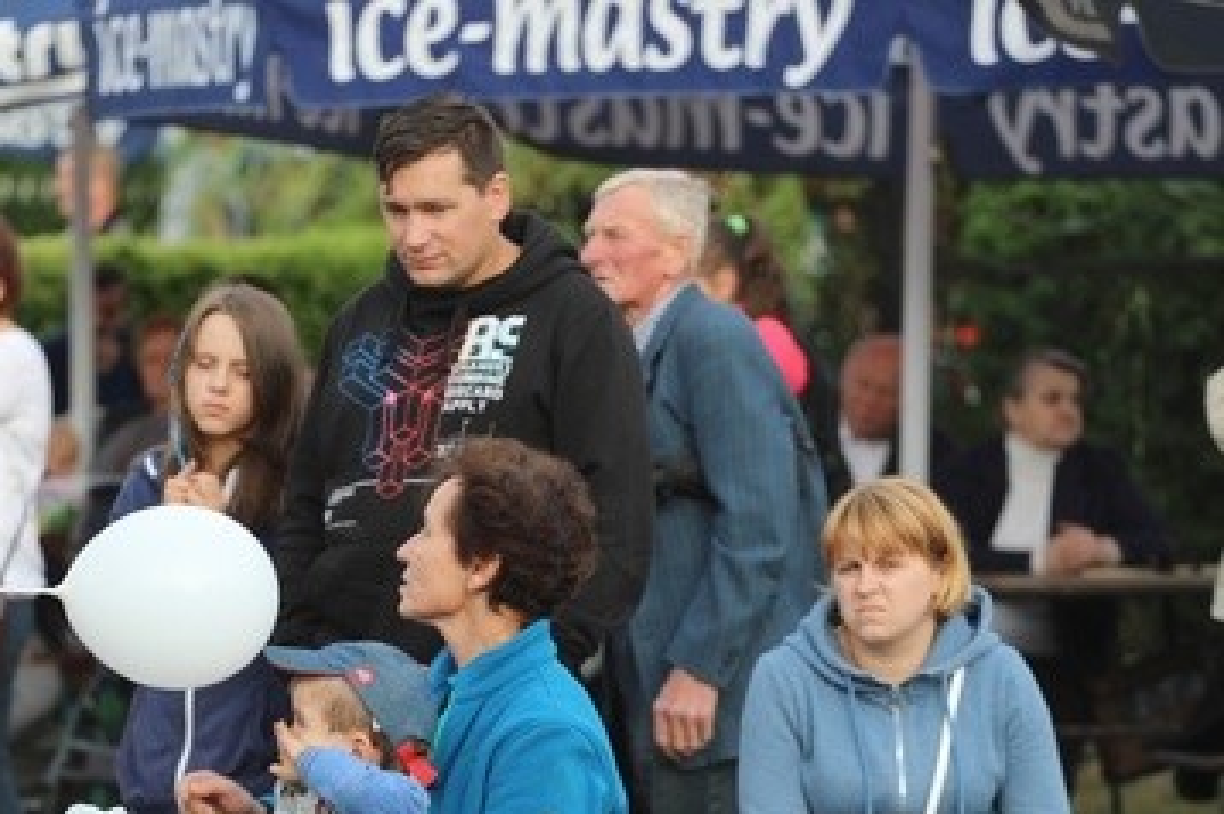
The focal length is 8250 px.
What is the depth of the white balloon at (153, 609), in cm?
1293.7
